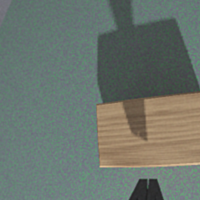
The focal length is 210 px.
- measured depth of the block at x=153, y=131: 12 cm.
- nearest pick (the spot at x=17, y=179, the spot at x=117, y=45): The spot at x=117, y=45.
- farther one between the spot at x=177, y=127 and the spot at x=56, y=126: The spot at x=56, y=126.
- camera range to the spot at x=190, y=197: 14 cm.
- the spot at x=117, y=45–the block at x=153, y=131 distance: 10 cm.
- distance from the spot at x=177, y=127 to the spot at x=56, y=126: 13 cm.
